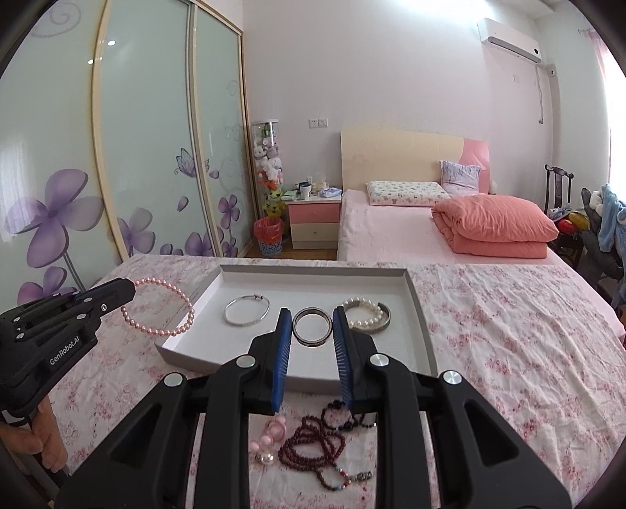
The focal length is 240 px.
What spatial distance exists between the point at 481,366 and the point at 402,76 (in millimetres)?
2357

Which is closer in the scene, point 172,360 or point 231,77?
point 172,360

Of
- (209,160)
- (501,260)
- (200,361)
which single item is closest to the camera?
(200,361)

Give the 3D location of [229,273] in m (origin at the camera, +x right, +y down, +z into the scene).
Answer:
(-0.151, 0.035, 0.419)

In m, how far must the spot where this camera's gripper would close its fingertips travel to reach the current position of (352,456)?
0.148

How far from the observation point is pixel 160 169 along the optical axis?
1082 millimetres

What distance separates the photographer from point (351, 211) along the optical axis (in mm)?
1679

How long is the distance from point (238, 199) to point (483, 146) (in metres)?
2.393

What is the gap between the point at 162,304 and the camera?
1.220 feet

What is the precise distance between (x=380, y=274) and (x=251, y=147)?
7.080 ft

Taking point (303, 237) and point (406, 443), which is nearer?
point (406, 443)

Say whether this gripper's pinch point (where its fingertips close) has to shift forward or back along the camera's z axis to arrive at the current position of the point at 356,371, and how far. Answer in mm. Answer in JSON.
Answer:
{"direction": "back", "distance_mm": 54}

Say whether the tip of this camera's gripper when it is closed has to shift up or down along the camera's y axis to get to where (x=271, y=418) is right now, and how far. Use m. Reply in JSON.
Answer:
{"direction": "down", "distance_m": 0.119}

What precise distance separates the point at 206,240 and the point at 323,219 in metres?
0.969

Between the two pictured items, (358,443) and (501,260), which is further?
(501,260)

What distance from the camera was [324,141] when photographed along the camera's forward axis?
80.96 inches

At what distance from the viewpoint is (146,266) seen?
50.8cm

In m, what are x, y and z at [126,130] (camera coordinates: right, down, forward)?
(-0.885, -0.591, 0.778)

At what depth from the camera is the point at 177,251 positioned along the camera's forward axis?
4.213 ft

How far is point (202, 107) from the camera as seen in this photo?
1.342m

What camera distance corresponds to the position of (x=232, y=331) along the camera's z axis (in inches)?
12.28

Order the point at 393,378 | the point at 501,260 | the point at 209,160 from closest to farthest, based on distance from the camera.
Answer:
the point at 393,378, the point at 501,260, the point at 209,160

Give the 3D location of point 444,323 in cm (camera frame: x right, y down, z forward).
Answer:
(18.5, 9.6, 29.2)

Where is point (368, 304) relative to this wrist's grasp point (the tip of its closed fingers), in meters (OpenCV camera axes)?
(0.080, 0.035, 0.207)

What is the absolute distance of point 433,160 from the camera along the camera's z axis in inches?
74.55

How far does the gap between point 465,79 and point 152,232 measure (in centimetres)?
283.8

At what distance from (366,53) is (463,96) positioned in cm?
101.4
